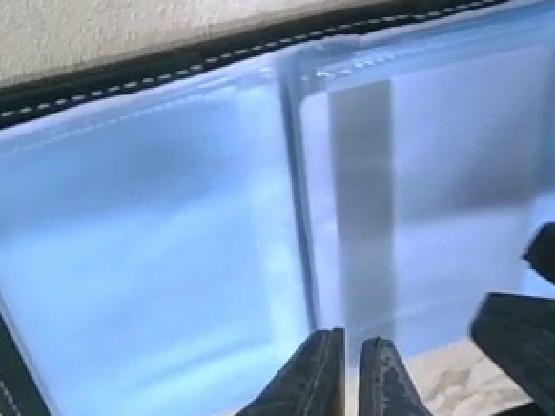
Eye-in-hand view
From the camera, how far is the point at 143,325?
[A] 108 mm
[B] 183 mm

[B]

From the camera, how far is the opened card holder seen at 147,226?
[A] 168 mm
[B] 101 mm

[A]

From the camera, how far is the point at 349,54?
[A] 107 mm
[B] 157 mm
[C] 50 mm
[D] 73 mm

[B]

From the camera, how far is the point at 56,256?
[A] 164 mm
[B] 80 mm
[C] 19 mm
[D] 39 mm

[A]

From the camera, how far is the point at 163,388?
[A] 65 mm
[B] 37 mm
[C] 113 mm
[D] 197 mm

[D]

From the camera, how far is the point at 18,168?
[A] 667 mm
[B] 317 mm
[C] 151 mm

[C]

